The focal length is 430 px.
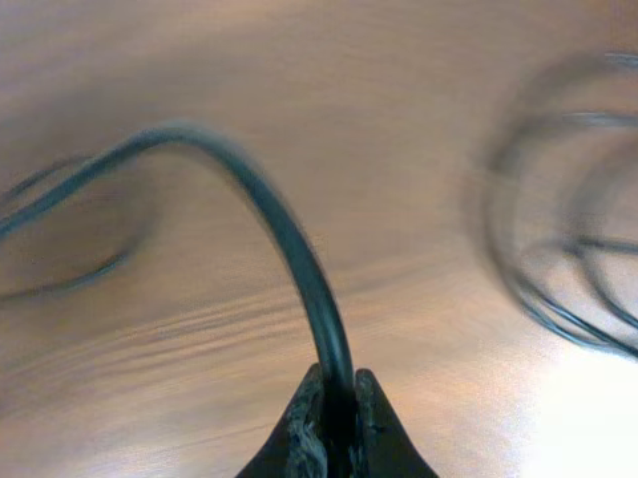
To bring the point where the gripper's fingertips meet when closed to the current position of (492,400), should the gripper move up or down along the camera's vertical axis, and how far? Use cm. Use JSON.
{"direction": "down", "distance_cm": 8.9}

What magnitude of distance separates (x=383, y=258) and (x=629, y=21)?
0.272 m

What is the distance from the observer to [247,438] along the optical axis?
358 millimetres

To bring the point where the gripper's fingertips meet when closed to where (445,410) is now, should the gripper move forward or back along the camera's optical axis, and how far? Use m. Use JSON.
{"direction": "forward", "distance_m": 0.232}

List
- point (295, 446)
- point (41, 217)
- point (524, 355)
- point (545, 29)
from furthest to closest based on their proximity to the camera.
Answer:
1. point (41, 217)
2. point (545, 29)
3. point (524, 355)
4. point (295, 446)

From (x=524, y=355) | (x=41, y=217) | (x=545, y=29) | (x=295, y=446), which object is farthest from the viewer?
(x=41, y=217)

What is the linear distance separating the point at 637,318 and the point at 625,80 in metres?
0.185

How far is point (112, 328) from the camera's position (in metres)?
0.395

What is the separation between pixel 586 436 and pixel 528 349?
0.239ft

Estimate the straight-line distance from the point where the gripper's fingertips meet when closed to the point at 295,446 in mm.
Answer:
35

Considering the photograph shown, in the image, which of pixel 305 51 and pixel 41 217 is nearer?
pixel 305 51

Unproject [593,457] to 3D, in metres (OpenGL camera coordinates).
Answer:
(0.201, -0.160, -0.301)

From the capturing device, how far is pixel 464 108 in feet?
1.136

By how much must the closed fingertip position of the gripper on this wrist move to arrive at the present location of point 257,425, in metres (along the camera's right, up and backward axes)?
(-0.056, -0.119, -0.263)

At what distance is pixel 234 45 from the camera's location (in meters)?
0.397

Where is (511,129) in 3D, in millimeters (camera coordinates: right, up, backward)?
(155, 88, -337)

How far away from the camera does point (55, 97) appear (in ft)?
1.422

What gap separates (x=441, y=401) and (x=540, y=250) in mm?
140

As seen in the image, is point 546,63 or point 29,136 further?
point 29,136

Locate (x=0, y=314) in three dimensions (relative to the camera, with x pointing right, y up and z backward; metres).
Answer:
(-0.298, -0.070, -0.421)

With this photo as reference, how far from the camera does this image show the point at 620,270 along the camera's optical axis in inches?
12.16

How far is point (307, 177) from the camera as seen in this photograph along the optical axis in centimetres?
36.9

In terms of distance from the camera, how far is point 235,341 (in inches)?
14.51

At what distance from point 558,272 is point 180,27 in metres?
0.398

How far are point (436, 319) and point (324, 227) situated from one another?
0.383ft

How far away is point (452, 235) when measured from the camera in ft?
1.110
